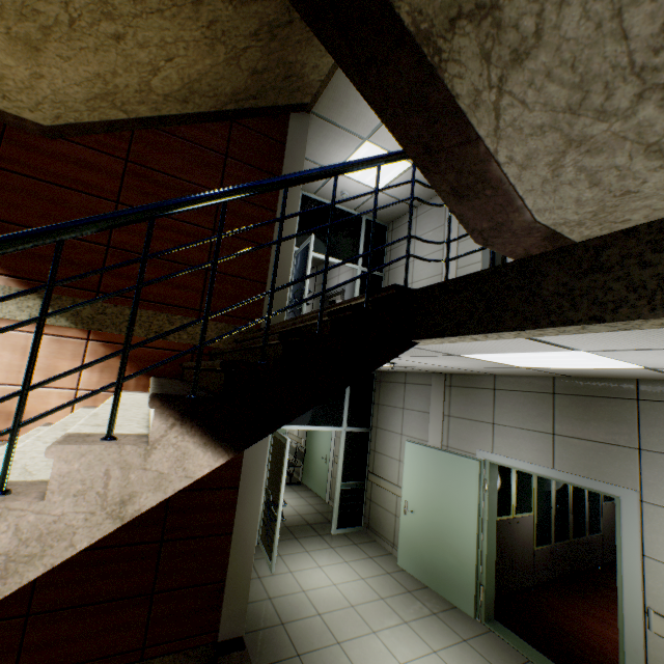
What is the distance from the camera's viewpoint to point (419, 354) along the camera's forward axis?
127 inches

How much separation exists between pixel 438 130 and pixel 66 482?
64.8 inches

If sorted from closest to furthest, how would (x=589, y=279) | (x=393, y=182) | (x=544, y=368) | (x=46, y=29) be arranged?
(x=589, y=279) < (x=46, y=29) < (x=544, y=368) < (x=393, y=182)

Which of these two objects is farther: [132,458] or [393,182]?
[393,182]

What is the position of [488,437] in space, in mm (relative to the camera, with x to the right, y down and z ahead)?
(2251, 1518, 4785)

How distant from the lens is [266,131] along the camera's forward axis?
4488 millimetres

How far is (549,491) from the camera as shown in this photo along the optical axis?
5715 mm

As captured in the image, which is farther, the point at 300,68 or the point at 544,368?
the point at 300,68

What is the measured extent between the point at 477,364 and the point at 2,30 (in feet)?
15.6

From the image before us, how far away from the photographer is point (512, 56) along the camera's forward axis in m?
0.79

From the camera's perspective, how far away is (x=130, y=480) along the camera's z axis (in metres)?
1.18

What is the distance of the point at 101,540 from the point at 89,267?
2.73 m

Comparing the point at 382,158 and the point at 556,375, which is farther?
the point at 556,375

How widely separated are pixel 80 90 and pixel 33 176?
98cm

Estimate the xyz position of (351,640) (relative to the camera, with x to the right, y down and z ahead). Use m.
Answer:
(0.22, 3.60, 3.87)

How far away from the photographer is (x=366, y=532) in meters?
6.76

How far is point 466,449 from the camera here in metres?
5.07

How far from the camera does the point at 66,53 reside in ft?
8.50

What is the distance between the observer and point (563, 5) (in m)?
0.68

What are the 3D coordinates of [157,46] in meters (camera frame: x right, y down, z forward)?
(-1.50, -2.45, 2.84)

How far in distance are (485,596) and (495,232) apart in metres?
5.29

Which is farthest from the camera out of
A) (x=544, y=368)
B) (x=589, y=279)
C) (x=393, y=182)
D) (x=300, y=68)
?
(x=393, y=182)

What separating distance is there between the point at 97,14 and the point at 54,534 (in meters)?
3.34
